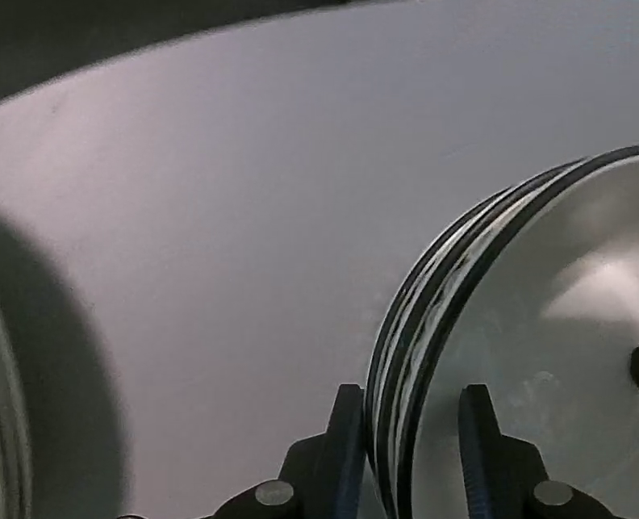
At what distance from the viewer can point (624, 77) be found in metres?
0.165

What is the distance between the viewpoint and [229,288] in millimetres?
159

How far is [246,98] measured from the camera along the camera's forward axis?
0.160 m

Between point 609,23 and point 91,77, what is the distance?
205 mm

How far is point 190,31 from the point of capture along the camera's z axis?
14.96 inches

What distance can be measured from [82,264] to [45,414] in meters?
0.057

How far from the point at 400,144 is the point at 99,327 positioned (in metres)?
0.119

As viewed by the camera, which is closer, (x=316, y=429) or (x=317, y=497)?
(x=317, y=497)

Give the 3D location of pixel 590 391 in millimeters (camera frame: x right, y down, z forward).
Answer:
(79, 40, 127)

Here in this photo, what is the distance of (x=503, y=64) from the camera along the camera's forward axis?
164 mm

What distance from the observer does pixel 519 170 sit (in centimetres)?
16.3

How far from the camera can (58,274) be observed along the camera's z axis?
157 mm

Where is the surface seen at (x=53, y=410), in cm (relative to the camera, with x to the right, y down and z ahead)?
(-9.8, 5.2, 15.6)

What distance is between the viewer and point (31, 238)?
0.157 m

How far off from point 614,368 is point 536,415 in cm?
2.7

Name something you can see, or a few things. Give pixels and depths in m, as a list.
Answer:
- grey table [252, 180]: 0.160 m

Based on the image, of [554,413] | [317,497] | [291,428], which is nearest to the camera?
[317,497]

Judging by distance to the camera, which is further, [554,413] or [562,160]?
[562,160]
